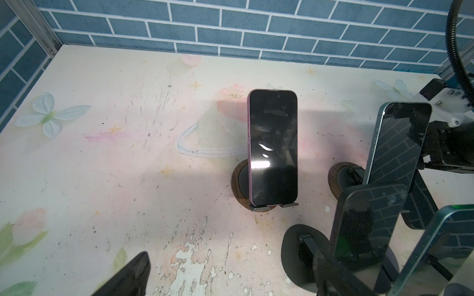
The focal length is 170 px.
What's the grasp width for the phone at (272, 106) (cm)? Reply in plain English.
Side to side, the width of the phone at (272, 106) is about 7.0 cm.
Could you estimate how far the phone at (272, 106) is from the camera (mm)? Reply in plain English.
In camera coordinates, the phone at (272, 106) has a depth of 222 mm.
